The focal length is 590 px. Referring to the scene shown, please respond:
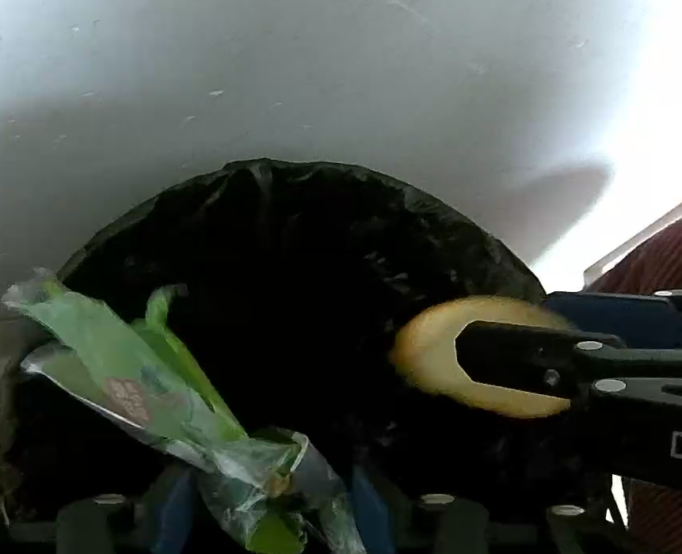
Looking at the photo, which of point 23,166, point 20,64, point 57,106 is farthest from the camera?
point 23,166

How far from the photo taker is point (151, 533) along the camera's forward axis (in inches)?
3.44

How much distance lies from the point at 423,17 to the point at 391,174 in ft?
0.45

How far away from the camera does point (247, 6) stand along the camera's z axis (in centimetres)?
22.8

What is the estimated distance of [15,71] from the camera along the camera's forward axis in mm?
216

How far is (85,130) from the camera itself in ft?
0.88

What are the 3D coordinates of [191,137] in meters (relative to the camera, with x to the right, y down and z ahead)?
(-0.077, -0.074, 0.297)

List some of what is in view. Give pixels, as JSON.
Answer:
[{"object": "crumpled green plastic wrapper", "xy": [139, 385]}, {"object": "black-lined trash bin", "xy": [304, 305]}]

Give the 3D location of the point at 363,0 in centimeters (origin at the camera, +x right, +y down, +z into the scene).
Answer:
(1.2, -12.3, 24.2)

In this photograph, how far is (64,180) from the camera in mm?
294

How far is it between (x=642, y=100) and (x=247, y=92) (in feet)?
0.90

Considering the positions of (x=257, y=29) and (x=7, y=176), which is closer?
(x=257, y=29)

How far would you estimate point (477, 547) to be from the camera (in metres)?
0.08

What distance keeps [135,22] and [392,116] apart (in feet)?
0.52

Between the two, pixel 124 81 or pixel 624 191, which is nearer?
pixel 124 81

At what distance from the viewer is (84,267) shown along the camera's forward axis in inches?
10.14

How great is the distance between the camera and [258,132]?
31.0 cm

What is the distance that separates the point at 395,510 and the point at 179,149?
0.25 meters
